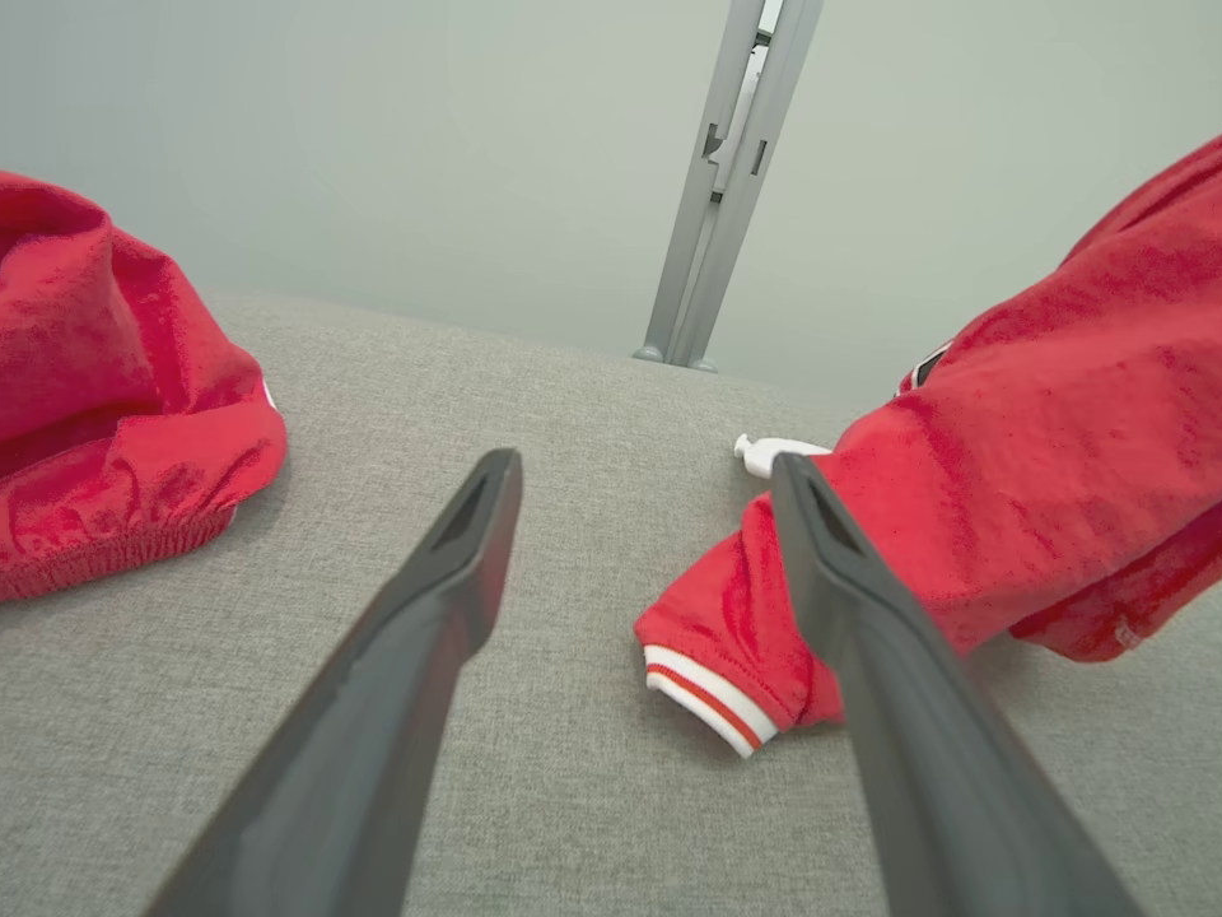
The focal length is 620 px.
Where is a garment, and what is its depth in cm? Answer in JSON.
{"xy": [51, 431], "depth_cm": 19.7}
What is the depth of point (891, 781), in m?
0.061
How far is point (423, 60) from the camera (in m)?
0.603
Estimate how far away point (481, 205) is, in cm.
68.3
